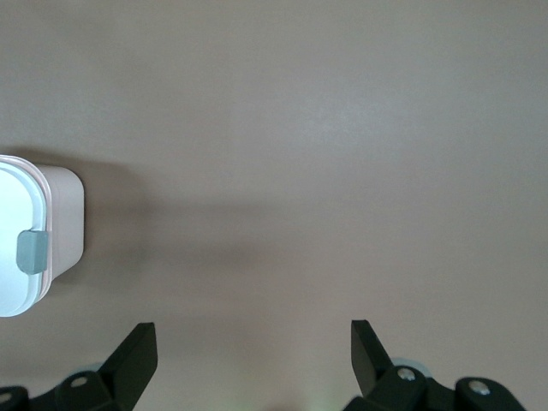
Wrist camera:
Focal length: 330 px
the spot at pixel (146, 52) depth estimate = 59.0 centimeters
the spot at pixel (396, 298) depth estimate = 64.6 centimeters
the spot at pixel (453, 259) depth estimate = 63.1 centimeters
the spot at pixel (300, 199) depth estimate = 62.3 centimeters
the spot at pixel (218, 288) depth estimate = 65.5 centimeters
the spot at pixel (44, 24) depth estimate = 58.7 centimeters
